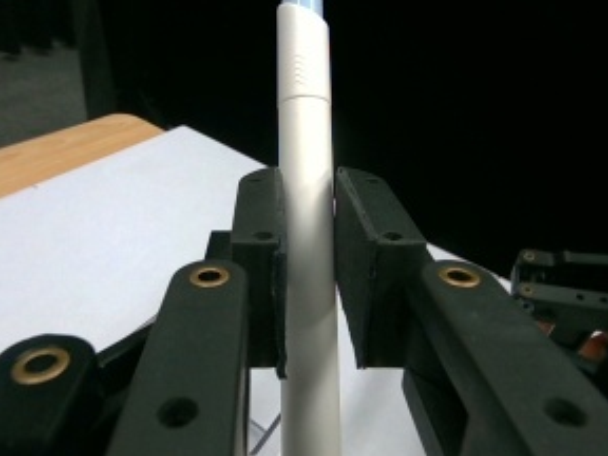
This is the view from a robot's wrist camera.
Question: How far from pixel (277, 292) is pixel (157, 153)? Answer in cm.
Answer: About 42.8 cm.

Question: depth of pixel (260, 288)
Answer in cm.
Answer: About 8.2 cm.

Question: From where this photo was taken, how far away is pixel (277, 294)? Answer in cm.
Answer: About 8.4 cm.

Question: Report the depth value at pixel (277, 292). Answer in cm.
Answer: About 8.4 cm.

